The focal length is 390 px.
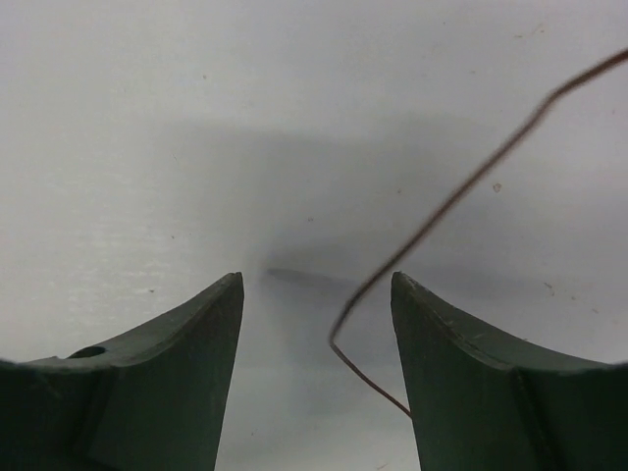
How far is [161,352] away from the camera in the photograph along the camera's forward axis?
74 millimetres

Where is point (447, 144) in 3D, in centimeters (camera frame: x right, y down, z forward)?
(5.7, -3.8, 16.9)

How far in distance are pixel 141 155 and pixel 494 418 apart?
0.146m

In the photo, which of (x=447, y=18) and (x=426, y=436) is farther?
(x=447, y=18)

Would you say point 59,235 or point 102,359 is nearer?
point 102,359

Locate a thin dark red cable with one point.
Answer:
(422,231)

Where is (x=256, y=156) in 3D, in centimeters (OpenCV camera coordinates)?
(-2.5, -3.1, 15.7)

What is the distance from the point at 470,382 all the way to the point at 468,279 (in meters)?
0.119

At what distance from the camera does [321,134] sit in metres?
0.160

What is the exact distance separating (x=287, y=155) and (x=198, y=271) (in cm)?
6.1

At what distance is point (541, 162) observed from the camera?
0.583 feet

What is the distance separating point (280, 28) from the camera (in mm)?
152

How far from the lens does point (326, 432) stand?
18.0 cm

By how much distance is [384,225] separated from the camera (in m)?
0.170

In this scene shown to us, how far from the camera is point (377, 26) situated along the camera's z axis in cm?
15.7

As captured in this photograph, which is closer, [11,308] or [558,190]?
[11,308]

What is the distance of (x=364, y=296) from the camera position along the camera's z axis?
0.173 m

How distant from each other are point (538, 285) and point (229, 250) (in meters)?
0.149
